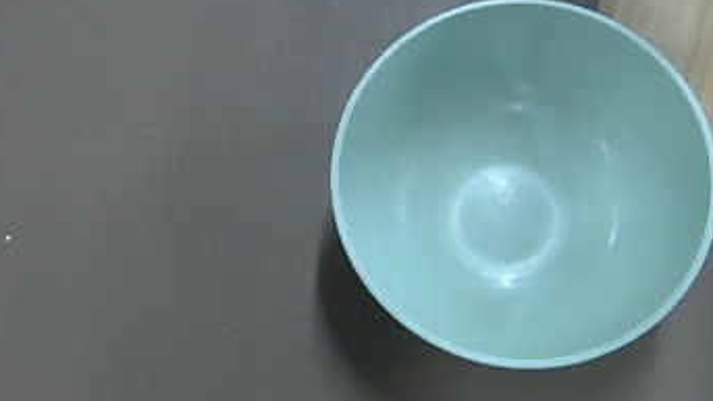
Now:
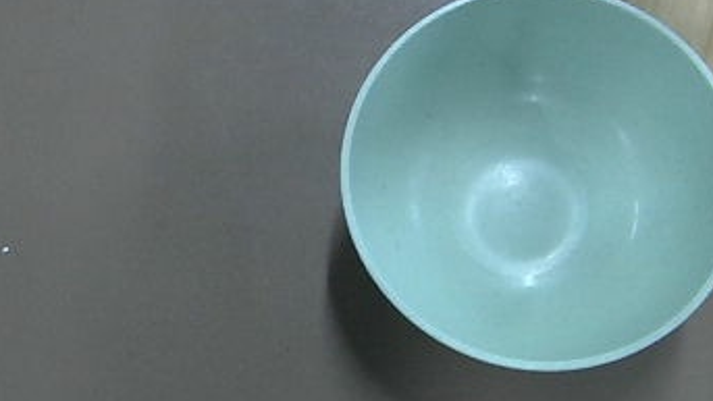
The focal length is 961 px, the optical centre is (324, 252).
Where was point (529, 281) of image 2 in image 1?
[509, 283]
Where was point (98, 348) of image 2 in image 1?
[94, 335]
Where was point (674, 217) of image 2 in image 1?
[651, 225]
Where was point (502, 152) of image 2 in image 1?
[488, 159]
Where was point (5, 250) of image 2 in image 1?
[7, 238]
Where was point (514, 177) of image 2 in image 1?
[499, 184]
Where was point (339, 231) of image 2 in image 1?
[329, 230]
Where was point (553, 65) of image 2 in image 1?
[540, 76]
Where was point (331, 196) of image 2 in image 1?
[323, 196]
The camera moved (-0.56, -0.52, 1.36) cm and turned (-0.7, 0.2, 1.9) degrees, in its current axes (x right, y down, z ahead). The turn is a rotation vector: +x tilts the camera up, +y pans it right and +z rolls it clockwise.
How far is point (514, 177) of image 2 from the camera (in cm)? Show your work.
Same point in image 1: (499, 184)
Lens distortion: small
With the camera's turn undone = (499, 184) rotated by (0.7, -0.2, -1.9) degrees = (493, 167)
Shift in x = 493 - 514 = -21 px
Pixels from centre = 493 - 324 = 169 px
Depth = (focal length * move right - pixels from centre * move ahead) / shift = (961 * (-0.56) - 169 * 1.36) / (-21) = (-538.16 - 229.84) / (-21) = -768 / (-21) = 36.6 cm
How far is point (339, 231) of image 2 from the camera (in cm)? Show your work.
Same point in image 1: (329, 230)
Lens distortion: small
With the camera's turn undone = (329, 230) rotated by (0.7, -0.2, -1.9) degrees = (325, 218)
Shift in x = 325 - 339 = -14 px
Pixels from centre = 325 - 324 = 1 px
Depth = (focal length * move right - pixels from centre * move ahead) / shift = (961 * (-0.56) - 1 * 1.36) / (-14) = (-538.16 - 1.36) / (-14) = -539.52 / (-14) = 38.5 cm
